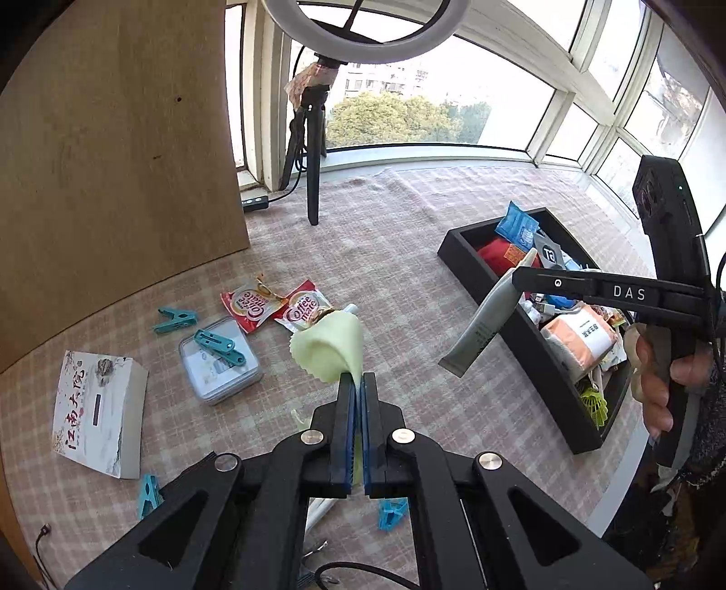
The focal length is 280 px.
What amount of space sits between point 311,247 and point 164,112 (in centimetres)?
25.0

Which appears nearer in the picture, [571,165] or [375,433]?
[375,433]

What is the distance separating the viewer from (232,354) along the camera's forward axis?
23.5cm

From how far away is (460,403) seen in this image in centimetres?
27.4

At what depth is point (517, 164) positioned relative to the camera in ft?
2.289

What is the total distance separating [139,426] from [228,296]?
0.178 meters

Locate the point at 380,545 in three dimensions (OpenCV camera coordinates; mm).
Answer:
(19, 215, 185)

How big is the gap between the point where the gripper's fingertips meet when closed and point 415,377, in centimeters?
16.7

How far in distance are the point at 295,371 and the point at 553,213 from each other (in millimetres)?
713

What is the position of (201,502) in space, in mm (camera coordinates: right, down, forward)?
(-39, 48, 49)

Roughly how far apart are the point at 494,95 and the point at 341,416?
0.805m

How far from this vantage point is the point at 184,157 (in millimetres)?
215

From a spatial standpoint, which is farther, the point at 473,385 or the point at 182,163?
the point at 473,385

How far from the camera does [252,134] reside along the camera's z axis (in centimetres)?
32.6

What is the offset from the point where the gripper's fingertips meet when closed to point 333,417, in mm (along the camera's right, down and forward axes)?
(-8, 1, -43)

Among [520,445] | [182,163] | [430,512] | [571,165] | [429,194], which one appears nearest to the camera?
[430,512]

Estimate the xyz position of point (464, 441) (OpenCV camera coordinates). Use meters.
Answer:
(0.109, 0.137, 0.251)

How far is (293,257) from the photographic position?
1.122 feet

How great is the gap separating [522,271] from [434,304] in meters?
0.158

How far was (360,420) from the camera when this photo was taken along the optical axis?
0.310 feet

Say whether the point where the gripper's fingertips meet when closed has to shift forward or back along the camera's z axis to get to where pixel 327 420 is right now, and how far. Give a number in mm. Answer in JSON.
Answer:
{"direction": "back", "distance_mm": 44}

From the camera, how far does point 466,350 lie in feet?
0.727

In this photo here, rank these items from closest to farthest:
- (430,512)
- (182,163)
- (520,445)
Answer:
(430,512)
(182,163)
(520,445)

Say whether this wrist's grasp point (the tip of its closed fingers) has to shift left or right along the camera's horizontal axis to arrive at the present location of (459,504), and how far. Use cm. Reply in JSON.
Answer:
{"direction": "right", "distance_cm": 2.3}

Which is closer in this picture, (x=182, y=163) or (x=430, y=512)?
(x=430, y=512)

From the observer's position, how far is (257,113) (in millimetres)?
299

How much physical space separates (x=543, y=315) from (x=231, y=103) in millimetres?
543
